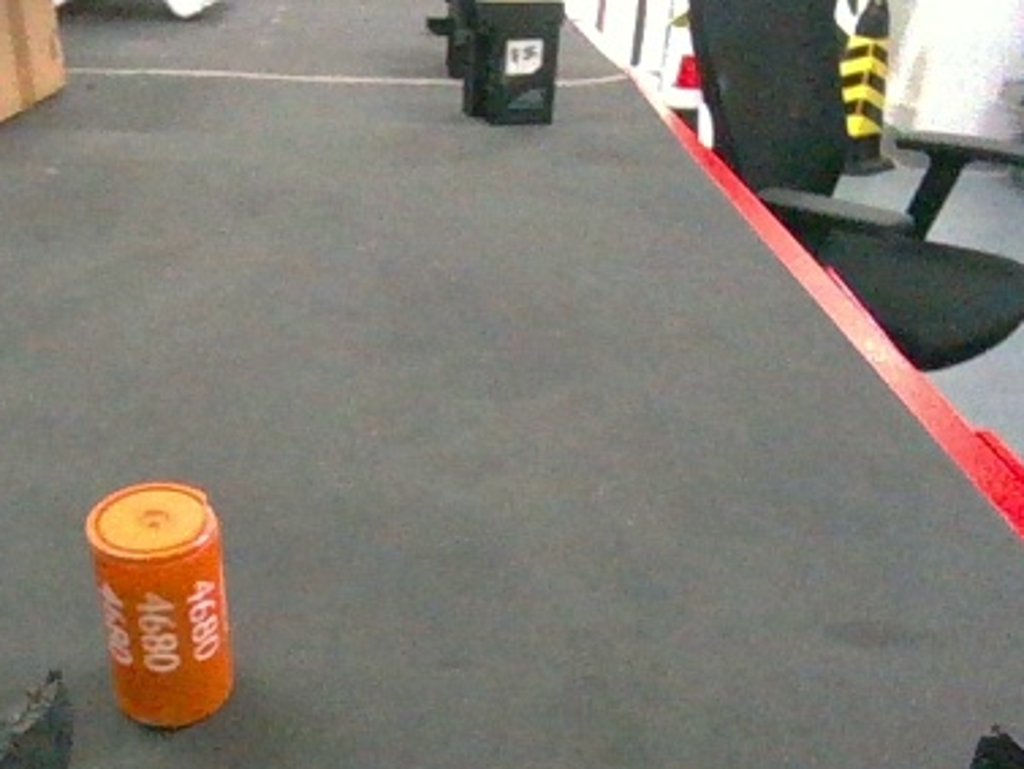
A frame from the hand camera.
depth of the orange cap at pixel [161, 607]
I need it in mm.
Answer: 372
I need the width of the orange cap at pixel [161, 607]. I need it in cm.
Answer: 4.2
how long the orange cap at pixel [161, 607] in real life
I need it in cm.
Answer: 8.9
